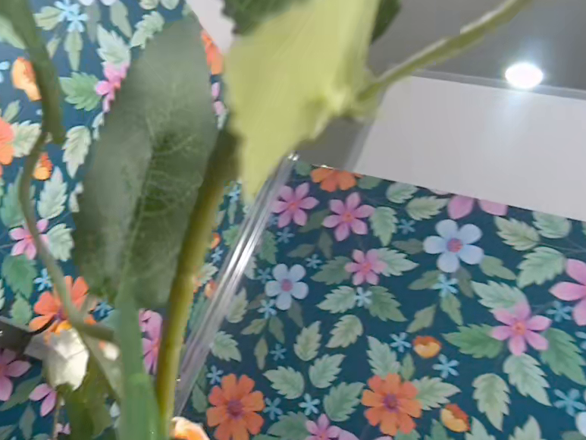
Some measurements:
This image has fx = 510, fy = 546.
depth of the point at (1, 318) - 25 in
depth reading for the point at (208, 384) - 40 in
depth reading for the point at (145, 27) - 29 in
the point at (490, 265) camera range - 37 in
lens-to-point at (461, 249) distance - 38 in
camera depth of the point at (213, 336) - 42 in
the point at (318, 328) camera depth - 39 in
